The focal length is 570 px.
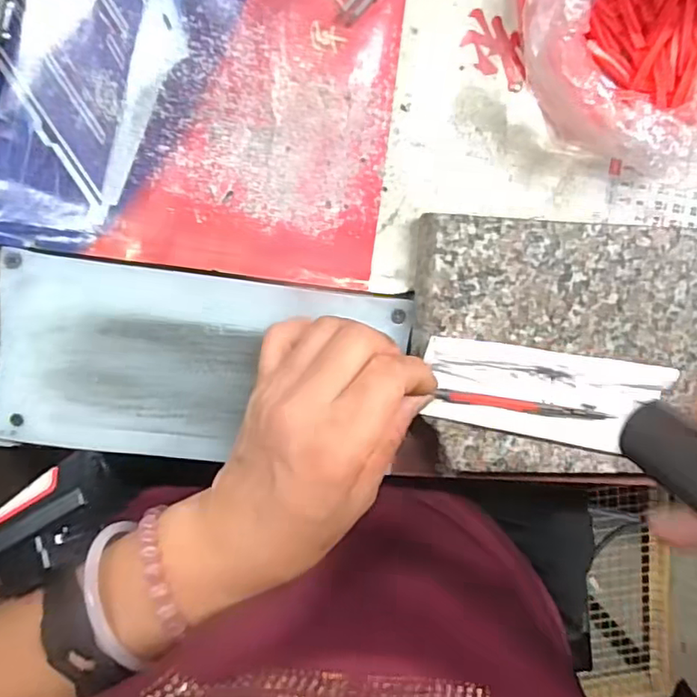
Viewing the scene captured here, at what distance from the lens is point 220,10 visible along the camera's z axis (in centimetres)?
27.4

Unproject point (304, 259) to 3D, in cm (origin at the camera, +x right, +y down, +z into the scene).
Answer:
(-2.2, -4.8, 29.7)

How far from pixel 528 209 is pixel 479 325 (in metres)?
0.074

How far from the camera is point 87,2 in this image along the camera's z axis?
0.269 metres

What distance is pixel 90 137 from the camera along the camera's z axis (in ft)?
0.916

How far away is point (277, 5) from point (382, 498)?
0.277 m

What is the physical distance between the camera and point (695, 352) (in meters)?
0.299

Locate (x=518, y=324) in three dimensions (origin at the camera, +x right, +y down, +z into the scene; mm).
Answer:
(88, -14, 289)

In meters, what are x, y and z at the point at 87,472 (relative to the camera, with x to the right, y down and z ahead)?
(-0.123, 0.056, 0.287)

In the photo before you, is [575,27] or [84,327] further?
[84,327]

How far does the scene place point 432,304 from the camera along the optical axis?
28.5 centimetres

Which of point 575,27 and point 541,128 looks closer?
point 575,27

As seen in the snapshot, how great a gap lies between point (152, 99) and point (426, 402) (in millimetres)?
201

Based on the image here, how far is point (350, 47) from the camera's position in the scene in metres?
0.282

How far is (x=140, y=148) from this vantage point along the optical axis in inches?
11.13

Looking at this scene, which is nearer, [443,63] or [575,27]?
[575,27]

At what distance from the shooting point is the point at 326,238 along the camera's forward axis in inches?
11.70

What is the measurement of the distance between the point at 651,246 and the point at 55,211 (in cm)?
30.2

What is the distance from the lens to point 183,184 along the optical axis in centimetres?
28.6

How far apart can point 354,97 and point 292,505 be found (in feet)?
0.654

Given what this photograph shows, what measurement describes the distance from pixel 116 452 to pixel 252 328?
0.091m
